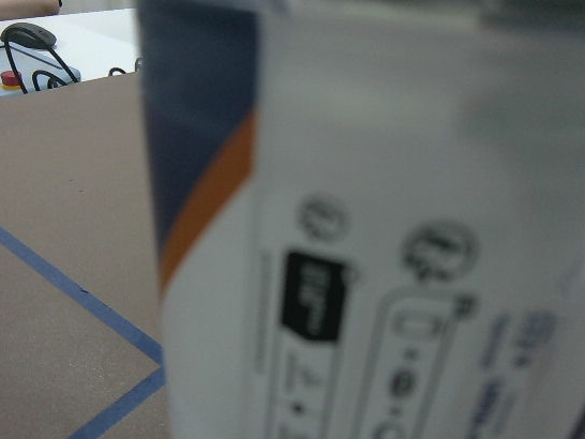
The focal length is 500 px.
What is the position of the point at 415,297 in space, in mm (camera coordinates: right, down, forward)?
(23, 15, 96)

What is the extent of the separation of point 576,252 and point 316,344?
0.059 metres

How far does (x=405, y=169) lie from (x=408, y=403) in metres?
0.048

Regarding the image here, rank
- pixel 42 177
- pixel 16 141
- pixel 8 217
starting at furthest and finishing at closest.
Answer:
pixel 16 141 → pixel 42 177 → pixel 8 217

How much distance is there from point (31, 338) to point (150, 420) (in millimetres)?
87

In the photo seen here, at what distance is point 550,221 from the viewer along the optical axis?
100mm

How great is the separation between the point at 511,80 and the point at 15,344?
0.904 feet

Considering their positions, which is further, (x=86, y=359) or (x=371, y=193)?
(x=86, y=359)

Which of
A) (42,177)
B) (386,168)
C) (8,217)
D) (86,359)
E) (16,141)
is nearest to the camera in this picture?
(386,168)

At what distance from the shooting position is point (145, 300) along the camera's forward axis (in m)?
0.309

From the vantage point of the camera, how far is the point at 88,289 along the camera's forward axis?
1.019ft

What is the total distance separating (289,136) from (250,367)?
51mm

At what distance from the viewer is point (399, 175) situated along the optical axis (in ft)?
0.301

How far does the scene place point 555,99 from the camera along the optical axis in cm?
9.8

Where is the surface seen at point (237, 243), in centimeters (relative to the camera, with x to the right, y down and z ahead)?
(-1.1, 0.5, 10.3)

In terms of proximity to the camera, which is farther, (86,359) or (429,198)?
(86,359)

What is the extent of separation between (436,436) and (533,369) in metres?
0.028

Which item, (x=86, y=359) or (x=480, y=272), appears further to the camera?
(x=86, y=359)

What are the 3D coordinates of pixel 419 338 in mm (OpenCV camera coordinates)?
(25, 23, 98)

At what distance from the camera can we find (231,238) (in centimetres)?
10.3

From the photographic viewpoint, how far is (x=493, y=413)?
0.373ft

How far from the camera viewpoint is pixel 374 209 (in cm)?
9.3

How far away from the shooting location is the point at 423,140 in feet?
0.298
